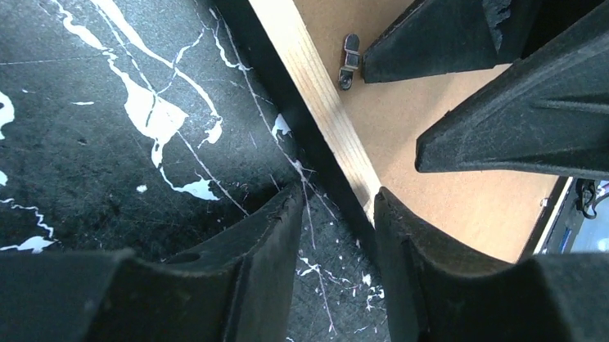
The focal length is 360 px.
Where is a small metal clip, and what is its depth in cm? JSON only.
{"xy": [353, 59], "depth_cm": 14.4}
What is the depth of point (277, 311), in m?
0.091
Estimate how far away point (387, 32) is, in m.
0.140
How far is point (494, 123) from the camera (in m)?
0.098
